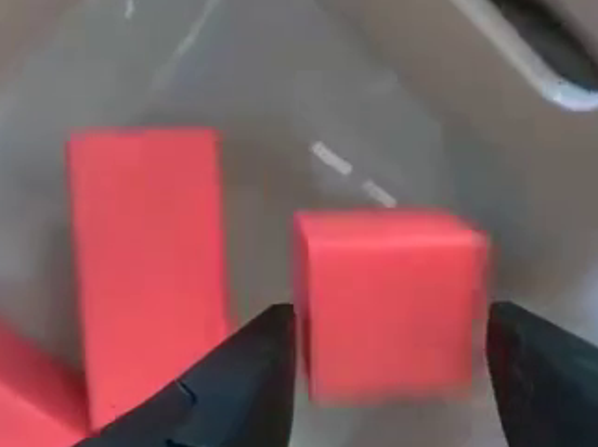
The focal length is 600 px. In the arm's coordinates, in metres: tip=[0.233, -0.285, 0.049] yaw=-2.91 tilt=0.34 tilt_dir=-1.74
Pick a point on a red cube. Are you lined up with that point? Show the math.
Red cube: pixel (390, 303)
Spot straight below the gripper: (408, 334)
Offset right in the image ~ -0.005 m
Offset up in the image ~ 0.006 m
Image right, in the arm's axes = (cos(yaw), sin(yaw)) = (cos(-2.91), sin(-2.91)) = (-0.973, -0.230)
Image up, in the arm's axes = (-sin(yaw), cos(yaw)) = (0.230, -0.973)
Move = offset right * image right + offset up * image up = -0.005 * (-0.973, -0.230) + 0.006 * (0.230, -0.973) = (0.006, -0.005) m
New position = tip + move = (0.233, -0.285) + (0.006, -0.005) = (0.239, -0.290) m
Distance to move = sqrt(0.006**2 + (-0.005)**2) = 0.008 m
Lined up (within 0.02 m)? 0.008 < 0.02, so yes
